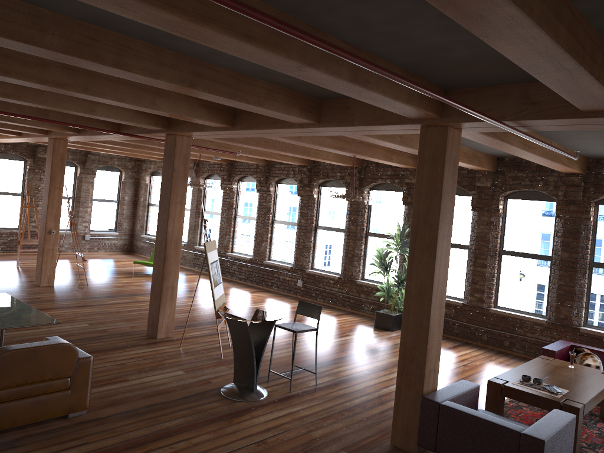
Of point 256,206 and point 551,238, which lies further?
point 256,206

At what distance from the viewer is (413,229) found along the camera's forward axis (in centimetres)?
502

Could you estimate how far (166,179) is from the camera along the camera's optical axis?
7917 mm

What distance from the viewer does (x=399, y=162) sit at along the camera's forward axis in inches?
381

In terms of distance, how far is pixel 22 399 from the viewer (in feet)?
15.2

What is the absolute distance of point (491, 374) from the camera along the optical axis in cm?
765

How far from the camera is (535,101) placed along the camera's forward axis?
4.21 metres

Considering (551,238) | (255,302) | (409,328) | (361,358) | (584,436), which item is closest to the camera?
(409,328)

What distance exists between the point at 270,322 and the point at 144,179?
12.4 m

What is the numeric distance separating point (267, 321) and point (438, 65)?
3236 mm

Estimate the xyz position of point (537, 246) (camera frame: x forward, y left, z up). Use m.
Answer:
(9.00, -4.06, -0.76)

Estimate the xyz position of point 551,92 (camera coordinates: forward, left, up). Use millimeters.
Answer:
(4136, -1972, 871)

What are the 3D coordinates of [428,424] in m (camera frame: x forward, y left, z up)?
(4.66, -1.13, -1.98)

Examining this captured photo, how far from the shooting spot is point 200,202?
15.3 metres

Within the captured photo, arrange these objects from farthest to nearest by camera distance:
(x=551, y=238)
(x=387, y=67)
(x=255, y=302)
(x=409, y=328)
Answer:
(x=255, y=302)
(x=551, y=238)
(x=409, y=328)
(x=387, y=67)

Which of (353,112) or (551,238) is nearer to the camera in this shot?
(353,112)

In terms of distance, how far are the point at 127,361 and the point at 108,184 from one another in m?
11.4

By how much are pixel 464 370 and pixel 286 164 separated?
6761 mm

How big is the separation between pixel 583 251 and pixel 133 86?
7.19 metres

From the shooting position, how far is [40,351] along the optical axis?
15.4ft

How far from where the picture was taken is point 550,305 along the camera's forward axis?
28.5ft

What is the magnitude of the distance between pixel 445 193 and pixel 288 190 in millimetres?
8382

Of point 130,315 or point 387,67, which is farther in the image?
point 130,315
